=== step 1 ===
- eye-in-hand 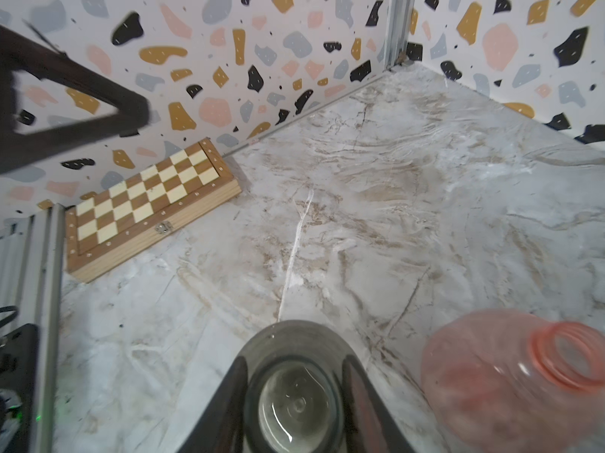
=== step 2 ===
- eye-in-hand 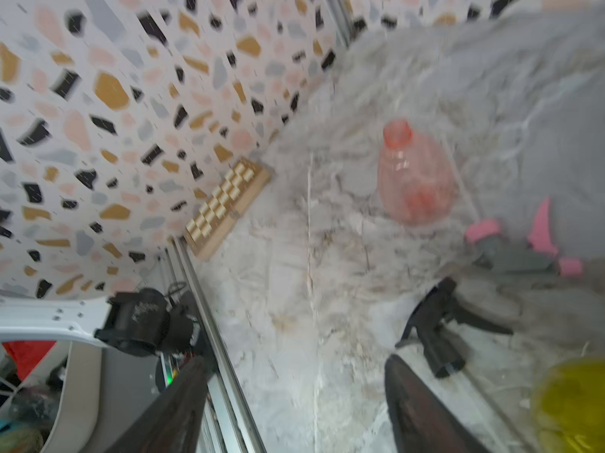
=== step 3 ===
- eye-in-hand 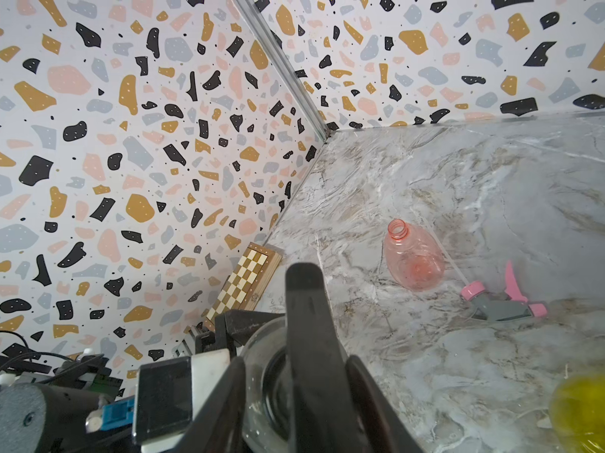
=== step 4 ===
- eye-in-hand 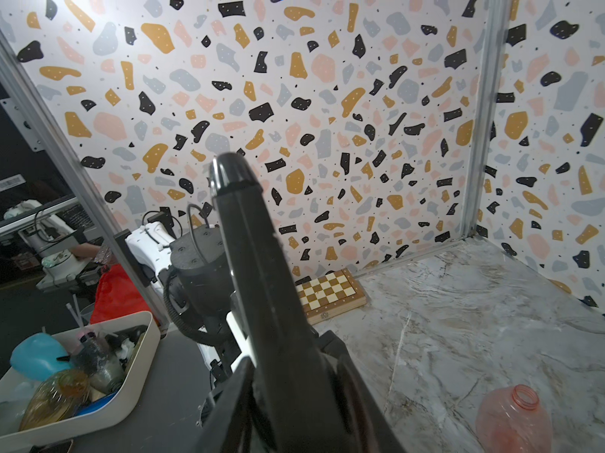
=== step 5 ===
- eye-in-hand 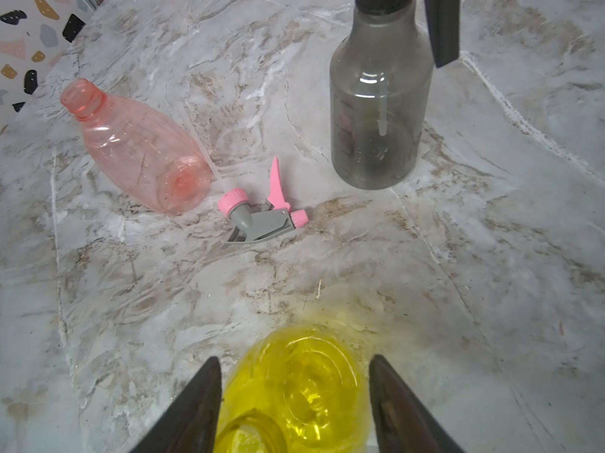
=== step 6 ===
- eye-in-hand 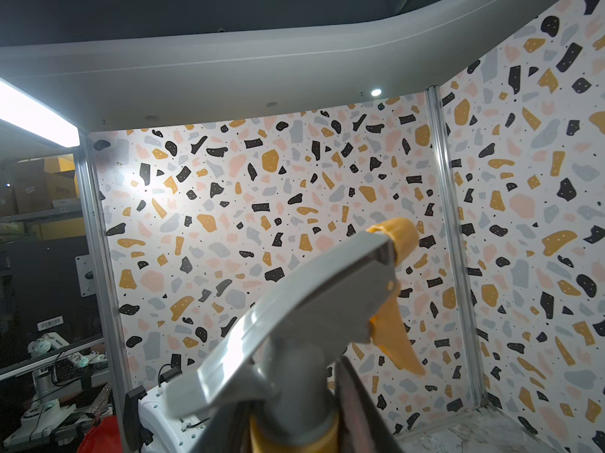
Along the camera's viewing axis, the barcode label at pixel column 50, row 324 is 677 millimetres out.
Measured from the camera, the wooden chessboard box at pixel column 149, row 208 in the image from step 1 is 356 millimetres away.
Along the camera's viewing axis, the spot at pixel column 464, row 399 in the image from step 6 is 845 millimetres out.
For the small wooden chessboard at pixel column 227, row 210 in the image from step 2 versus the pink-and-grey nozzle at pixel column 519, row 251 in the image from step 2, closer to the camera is the pink-and-grey nozzle.
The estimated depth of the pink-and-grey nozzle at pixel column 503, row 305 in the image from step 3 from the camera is 357 millimetres.
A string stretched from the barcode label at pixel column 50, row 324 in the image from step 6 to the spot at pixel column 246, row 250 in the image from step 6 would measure 561 millimetres.
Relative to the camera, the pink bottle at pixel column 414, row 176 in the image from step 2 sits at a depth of 294 millimetres.
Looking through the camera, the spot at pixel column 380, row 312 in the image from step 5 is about 215 millimetres away.
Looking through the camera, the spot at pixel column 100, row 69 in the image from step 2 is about 494 millimetres away.
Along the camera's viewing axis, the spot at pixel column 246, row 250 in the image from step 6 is 746 millimetres out.
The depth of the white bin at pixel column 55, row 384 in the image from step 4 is 518 millimetres.
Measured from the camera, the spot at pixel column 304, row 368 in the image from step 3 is 73 millimetres away.
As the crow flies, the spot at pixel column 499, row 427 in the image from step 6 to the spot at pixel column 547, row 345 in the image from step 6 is 265 millimetres.
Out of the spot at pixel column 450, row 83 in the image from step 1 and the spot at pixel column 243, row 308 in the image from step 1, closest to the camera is the spot at pixel column 243, row 308 in the image from step 1.
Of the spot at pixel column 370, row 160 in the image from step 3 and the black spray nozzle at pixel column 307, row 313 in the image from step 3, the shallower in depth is the black spray nozzle at pixel column 307, row 313 in the image from step 3.
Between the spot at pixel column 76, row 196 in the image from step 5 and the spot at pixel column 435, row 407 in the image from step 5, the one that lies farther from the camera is the spot at pixel column 76, row 196 in the image from step 5.
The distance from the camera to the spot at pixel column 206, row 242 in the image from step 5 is 272 millimetres.
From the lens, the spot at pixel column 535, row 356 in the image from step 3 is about 326 millimetres away.
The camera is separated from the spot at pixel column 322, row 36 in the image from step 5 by 347 millimetres.
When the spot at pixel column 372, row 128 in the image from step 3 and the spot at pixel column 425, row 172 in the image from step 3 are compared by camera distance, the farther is the spot at pixel column 372, row 128 in the image from step 3.
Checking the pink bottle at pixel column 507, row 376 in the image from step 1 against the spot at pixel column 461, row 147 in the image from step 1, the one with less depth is the pink bottle at pixel column 507, row 376 in the image from step 1.
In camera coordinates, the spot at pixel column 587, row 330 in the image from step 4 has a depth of 539 millimetres.
